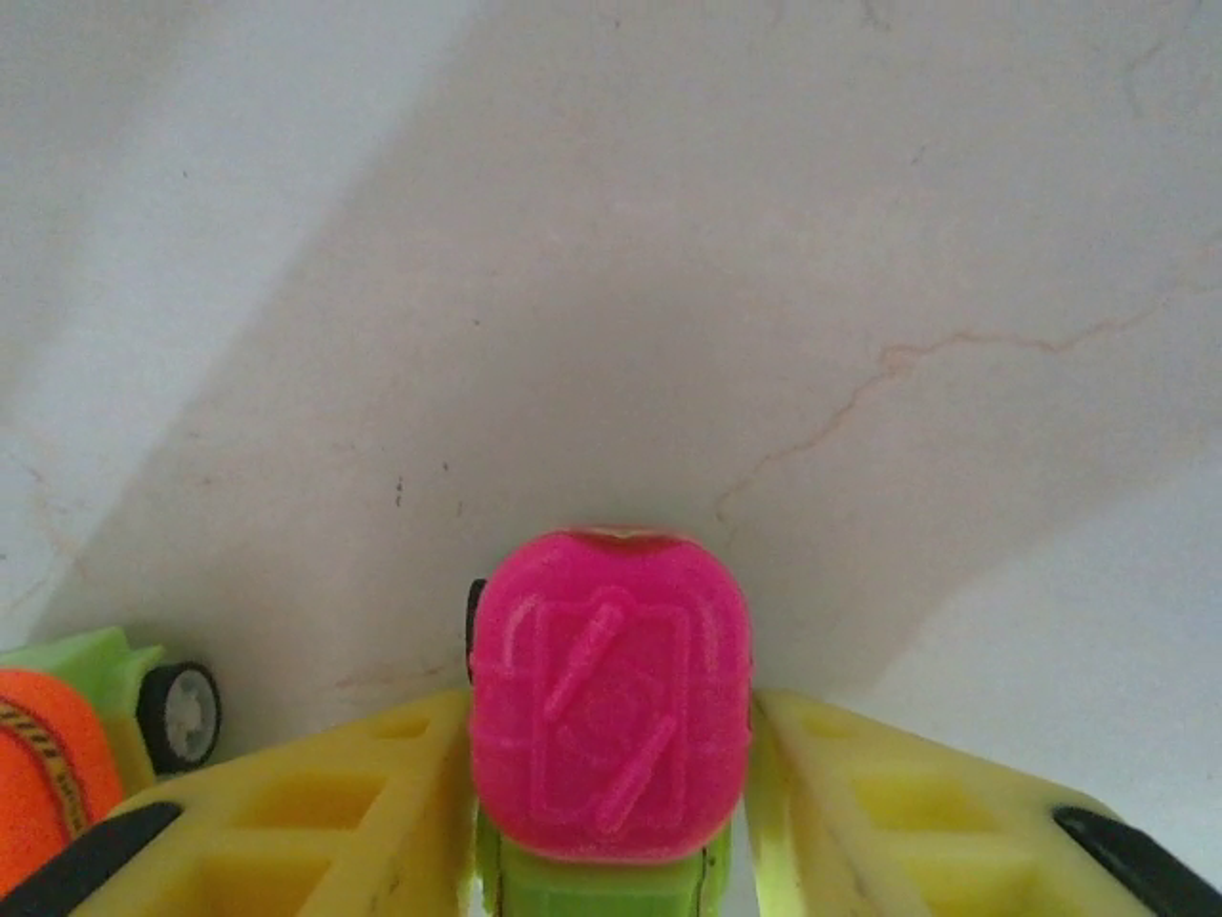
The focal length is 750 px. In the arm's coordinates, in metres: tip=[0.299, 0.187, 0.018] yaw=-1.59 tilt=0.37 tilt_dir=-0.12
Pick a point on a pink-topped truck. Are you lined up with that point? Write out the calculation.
Pink-topped truck: at (608, 715)
Going straight down, the gripper lands at: (618, 726)
Error right in the image ≈ -0.002 m
Error up in the image ≈ 0.011 m
Image right, in the arm's axes = (cos(yaw), sin(yaw)) = (cos(-1.59), sin(-1.59)) = (-0.019, -1.000)
Image up, in the arm's axes = (-sin(yaw), cos(yaw)) = (1.000, -0.019)
Move = error right × image right + error up × image up = -0.002 × (-0.019, -1.000) + 0.011 × (1.000, -0.019) = (0.011, 0.002) m
Target = tip + move = (0.299, 0.187) + (0.011, 0.002) = (0.310, 0.189) m
Distance to move = √(0.011² + 0.002²) = 0.011 m
Lined up (within 0.02 m)? 0.011 < 0.02, so yes
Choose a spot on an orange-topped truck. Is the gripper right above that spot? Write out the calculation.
Orange-topped truck: at (48, 765)
Going straight down, the gripper lands at: (618, 726)
Error right in the image ≈ -0.053 m
Error up in the image ≈ 0.008 m, after correcting for the viewing angle (in raw pixels, the point is below the landing spot)
Image right, in the arm's axes = (cos(yaw), sin(yaw)) = (cos(-1.59), sin(-1.59)) = (-0.019, -1.000)
Image up, in the arm's axes = (-sin(yaw), cos(yaw)) = (1.000, -0.019)
Move = error right × image right + error up × image up = -0.053 × (-0.019, -1.000) + 0.008 × (1.000, -0.019) = (0.009, 0.053) m
Target = tip + move = (0.299, 0.187) + (0.009, 0.053) = (0.308, 0.240) m
Distance to move = √(0.009² + 0.053²) = 0.054 m
Lined up (within 0.02 m)? 0.054 ≥ 0.02, so no
